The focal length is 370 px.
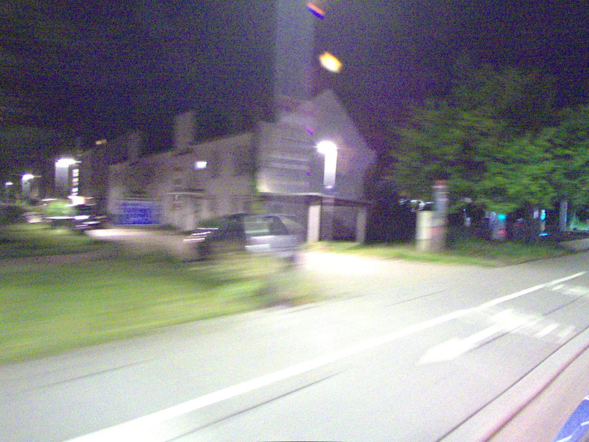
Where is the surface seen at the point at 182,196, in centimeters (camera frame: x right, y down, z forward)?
(-791, -169, 2599)

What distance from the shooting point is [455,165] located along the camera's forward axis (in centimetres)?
1326

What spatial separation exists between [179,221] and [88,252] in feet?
45.9

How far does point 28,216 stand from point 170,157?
11.1 metres

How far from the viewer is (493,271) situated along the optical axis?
8746mm

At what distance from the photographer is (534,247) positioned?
44.5 feet

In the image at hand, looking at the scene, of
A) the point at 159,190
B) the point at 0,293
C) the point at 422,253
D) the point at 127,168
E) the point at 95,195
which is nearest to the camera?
the point at 0,293

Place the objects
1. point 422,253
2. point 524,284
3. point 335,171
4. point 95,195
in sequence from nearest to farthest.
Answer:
point 524,284
point 422,253
point 335,171
point 95,195

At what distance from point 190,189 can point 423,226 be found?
17.6m

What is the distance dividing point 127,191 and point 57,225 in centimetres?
1398

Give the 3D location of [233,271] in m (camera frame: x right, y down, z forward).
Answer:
(-1.03, 0.81, 6.19)

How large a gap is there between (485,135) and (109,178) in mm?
39218

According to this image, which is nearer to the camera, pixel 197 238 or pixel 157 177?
pixel 197 238

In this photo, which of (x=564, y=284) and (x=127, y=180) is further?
(x=127, y=180)

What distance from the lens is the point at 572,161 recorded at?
41.8ft

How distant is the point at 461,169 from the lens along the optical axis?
1498cm

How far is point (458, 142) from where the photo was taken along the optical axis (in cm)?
1213

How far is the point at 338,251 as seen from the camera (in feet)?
45.1

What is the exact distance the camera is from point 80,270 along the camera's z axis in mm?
7776

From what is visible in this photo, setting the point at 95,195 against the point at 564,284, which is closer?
the point at 564,284

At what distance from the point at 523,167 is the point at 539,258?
3441 mm

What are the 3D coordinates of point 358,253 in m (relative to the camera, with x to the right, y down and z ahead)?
(2.27, 1.11, 12.83)

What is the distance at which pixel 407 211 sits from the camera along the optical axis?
27.3 metres
